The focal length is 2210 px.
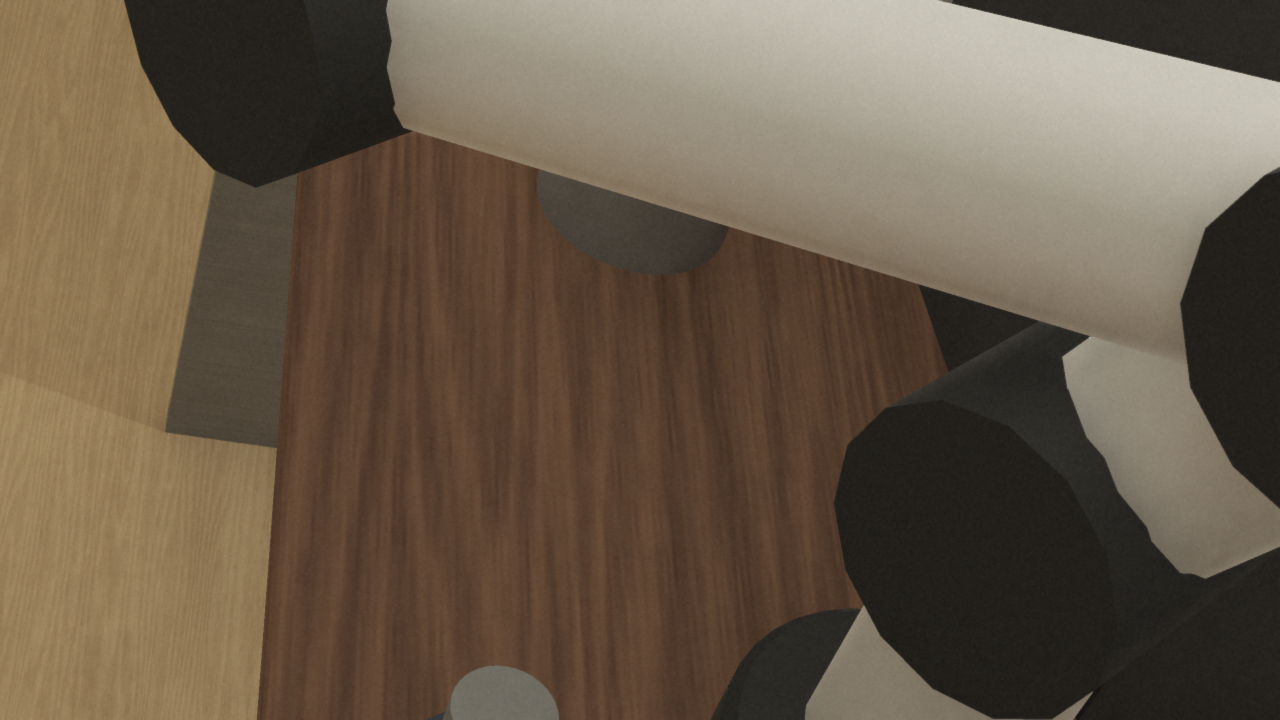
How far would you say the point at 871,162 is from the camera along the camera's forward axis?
0.56 m

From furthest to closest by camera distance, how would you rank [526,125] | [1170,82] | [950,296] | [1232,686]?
[950,296] → [1232,686] → [526,125] → [1170,82]

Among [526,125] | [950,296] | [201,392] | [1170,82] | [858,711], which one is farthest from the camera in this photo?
[201,392]

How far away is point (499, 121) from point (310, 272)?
25.5cm

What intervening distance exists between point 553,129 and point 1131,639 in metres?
0.21

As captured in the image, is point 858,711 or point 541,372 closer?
point 858,711

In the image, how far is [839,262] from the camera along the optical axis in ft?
3.11

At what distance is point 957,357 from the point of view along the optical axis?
91.2 cm

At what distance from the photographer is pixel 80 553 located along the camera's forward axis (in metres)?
1.58

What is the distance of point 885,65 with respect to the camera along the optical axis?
0.56 metres

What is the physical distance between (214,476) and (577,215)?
2.729 feet

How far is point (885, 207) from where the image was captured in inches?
21.97

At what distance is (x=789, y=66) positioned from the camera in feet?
1.86

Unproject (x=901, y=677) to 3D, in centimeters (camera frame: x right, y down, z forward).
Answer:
(7.8, 9.5, 66.2)

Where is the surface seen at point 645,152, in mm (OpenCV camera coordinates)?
(1, -56, 593)

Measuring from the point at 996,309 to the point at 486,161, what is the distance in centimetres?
22.2

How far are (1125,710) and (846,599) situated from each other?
109 millimetres

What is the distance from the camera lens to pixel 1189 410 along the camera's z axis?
1.810 feet

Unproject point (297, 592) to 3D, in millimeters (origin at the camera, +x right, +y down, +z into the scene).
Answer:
(-116, 79, 748)

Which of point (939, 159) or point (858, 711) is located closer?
point (939, 159)

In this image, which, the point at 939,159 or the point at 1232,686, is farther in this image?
the point at 1232,686

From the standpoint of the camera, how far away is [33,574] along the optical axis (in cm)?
155.6

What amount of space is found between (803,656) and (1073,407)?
19.0cm
